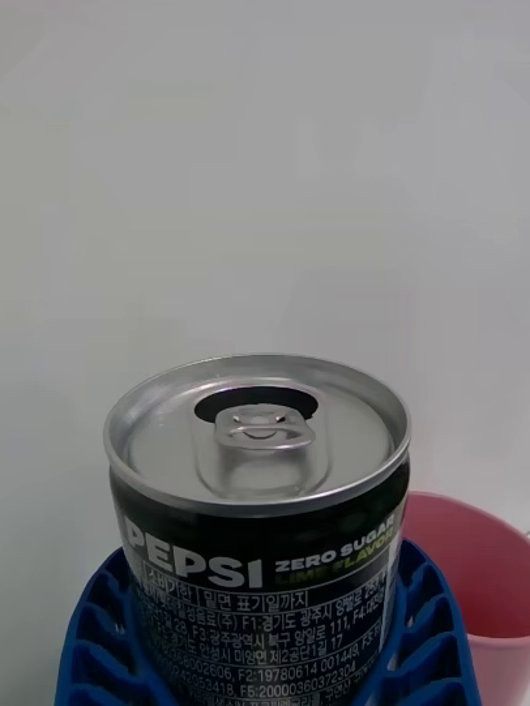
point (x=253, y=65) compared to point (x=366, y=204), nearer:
Point (x=253, y=65).
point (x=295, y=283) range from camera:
30.1 cm.
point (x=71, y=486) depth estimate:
24.9 cm.
